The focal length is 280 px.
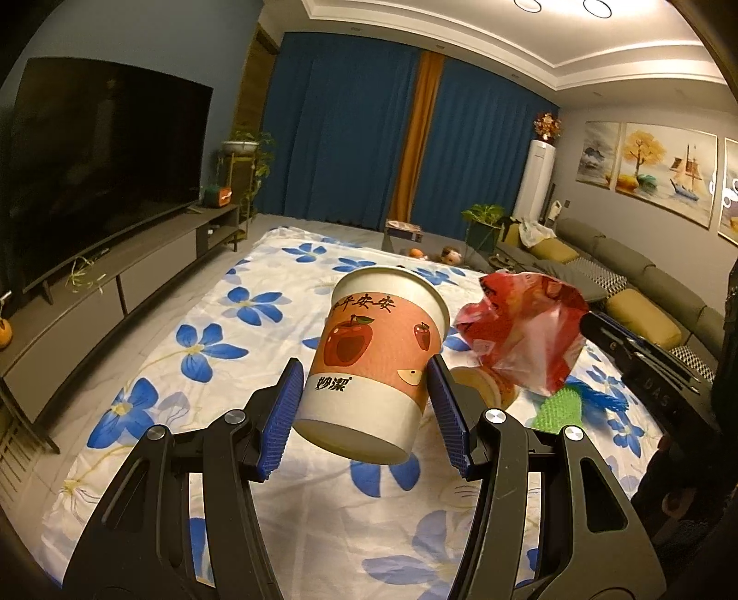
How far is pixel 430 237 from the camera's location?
6.751 ft

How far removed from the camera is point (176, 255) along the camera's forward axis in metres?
1.24

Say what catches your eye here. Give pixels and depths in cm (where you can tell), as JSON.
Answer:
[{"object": "low cabinet", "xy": [154, 269], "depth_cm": 106.5}, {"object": "green net", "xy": [560, 406]}]

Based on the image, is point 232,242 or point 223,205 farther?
point 232,242

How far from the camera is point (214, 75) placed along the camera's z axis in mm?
1419

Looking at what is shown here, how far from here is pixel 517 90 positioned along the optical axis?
2527 millimetres

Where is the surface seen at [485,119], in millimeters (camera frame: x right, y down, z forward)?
(1490, -2167, 2778)

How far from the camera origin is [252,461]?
0.195 feet

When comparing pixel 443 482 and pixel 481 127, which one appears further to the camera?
pixel 481 127

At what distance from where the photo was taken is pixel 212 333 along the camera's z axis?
312mm

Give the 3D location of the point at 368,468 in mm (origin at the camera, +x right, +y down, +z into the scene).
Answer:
(2, 147, 204)

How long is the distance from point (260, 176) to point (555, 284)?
2380 mm

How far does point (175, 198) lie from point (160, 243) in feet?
1.63

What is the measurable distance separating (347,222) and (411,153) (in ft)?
3.83

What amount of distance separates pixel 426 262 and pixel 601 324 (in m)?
0.57

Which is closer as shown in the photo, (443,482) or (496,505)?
(496,505)

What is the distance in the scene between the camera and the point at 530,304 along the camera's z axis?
183mm

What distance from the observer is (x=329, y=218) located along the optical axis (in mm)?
3407
